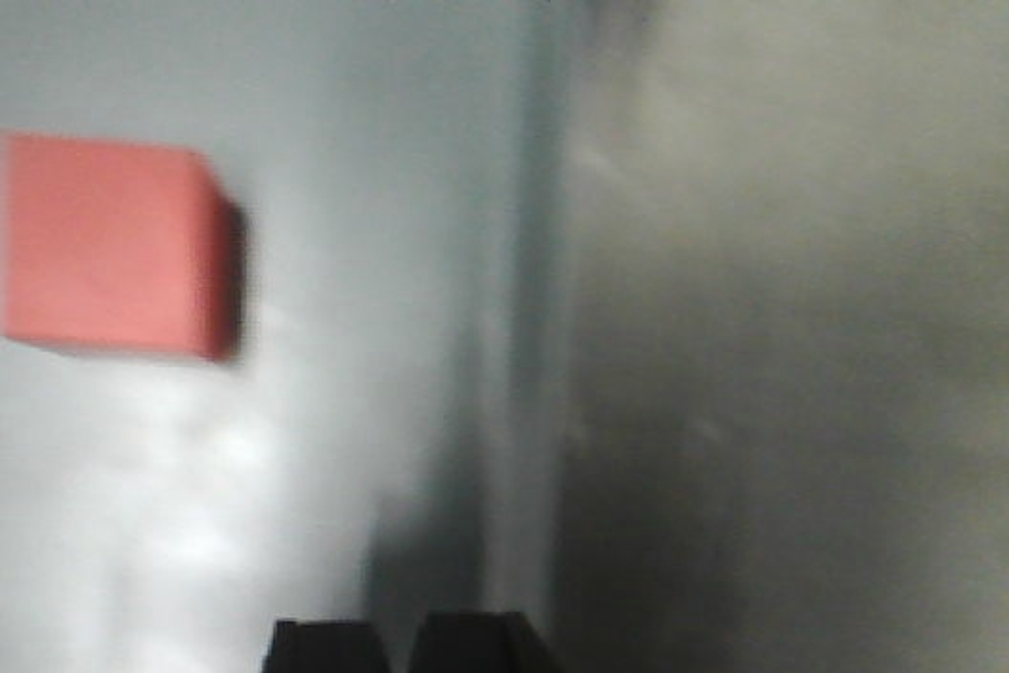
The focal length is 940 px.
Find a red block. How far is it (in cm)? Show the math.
Position in the image: (119, 230)
Edge pixels: (108, 348), (124, 144)
Apparent size = √((124 - 108)² + (348 - 144)²) = 205 px
Real size ≈ 3.6 cm
Depth = focal length × real size / apparent size = 940 × 3.6 / 205 = 16.5 cm
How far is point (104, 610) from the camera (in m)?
0.199
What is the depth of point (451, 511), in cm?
20.1
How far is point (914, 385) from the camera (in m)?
0.207
